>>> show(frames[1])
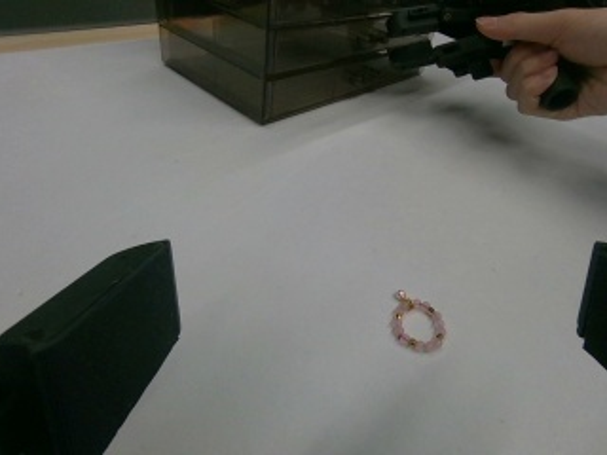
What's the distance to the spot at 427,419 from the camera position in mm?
160 mm

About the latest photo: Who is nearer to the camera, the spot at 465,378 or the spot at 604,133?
The spot at 465,378

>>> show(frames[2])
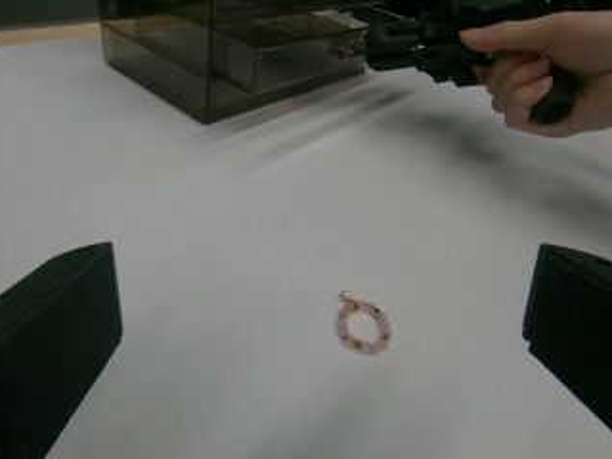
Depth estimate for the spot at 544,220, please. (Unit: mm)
307 mm

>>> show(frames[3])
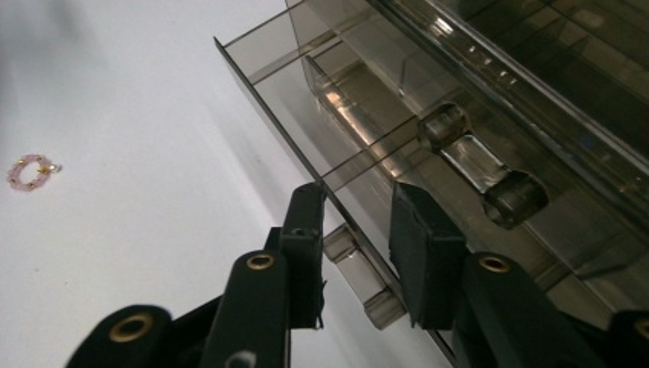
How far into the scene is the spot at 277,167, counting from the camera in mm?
191 mm

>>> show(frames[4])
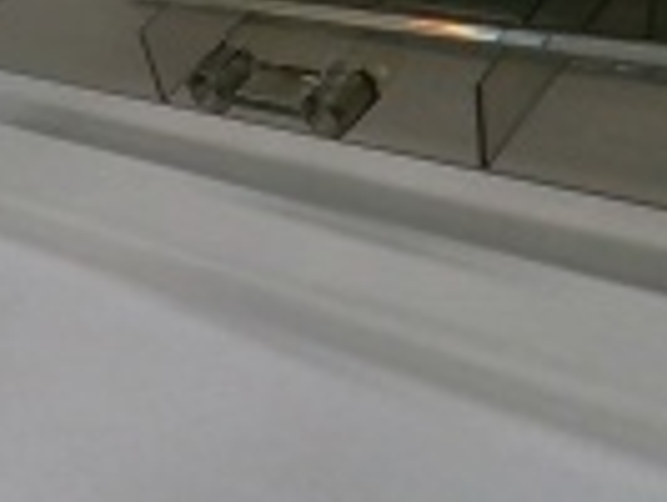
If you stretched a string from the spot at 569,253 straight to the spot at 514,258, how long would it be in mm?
10 mm

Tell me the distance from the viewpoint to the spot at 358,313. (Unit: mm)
220 mm

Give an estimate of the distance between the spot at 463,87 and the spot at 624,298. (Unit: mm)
50 mm

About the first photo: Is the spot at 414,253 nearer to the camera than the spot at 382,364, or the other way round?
The spot at 382,364

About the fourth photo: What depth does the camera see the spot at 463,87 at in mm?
199 mm

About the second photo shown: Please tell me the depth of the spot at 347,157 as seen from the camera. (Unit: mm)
316 mm

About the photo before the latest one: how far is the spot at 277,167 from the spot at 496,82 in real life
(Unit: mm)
136 mm

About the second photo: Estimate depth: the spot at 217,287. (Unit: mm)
198 mm

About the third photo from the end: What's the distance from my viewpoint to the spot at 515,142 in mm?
401 mm

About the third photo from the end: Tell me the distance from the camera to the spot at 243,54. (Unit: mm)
300 mm

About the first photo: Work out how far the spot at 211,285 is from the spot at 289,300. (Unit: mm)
37 mm

